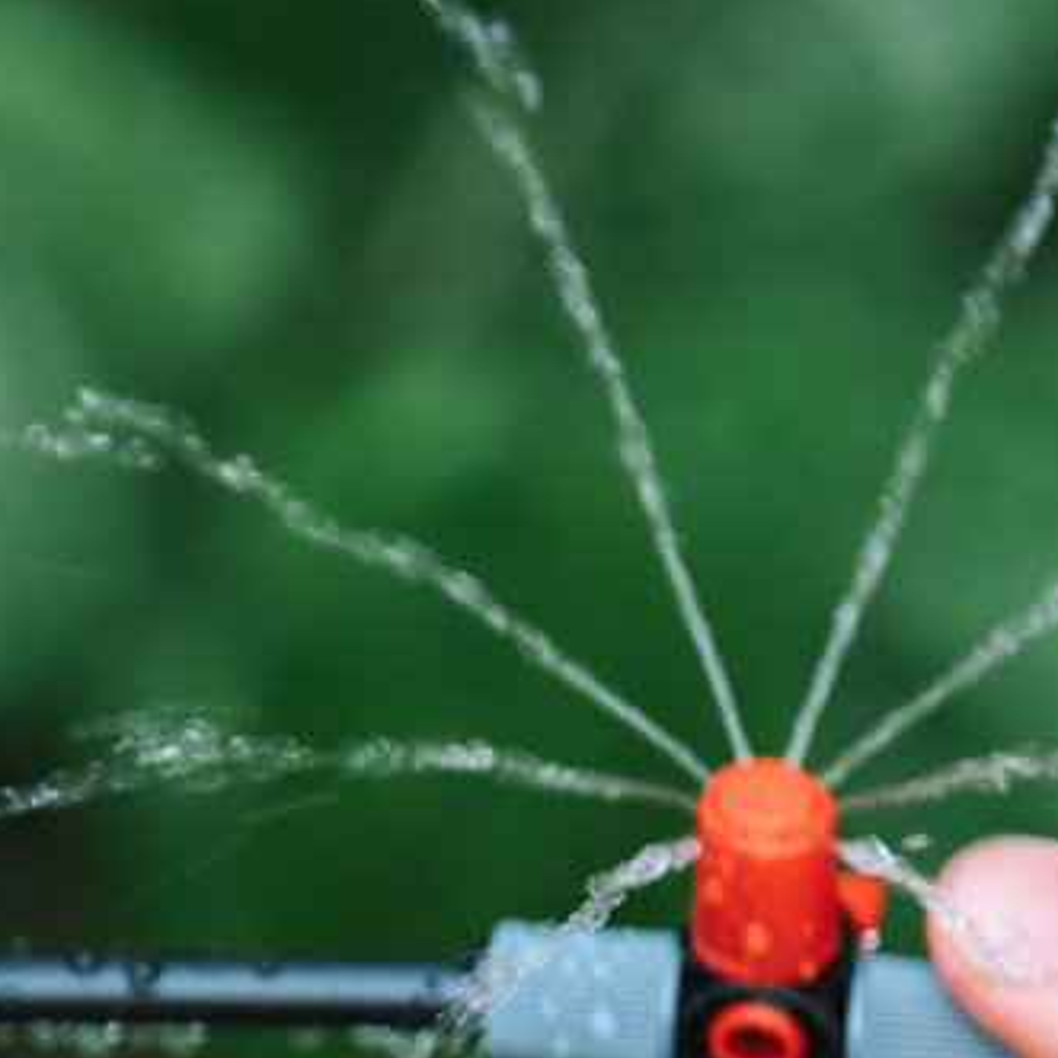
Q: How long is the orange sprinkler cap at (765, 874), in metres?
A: Roughly 0.023 meters.
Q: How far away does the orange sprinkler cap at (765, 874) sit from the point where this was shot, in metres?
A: Roughly 0.385 meters.
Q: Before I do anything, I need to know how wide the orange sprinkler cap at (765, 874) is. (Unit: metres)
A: Roughly 0.014 meters.
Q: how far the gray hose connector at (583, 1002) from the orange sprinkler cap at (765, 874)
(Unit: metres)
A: Roughly 0.024 meters.
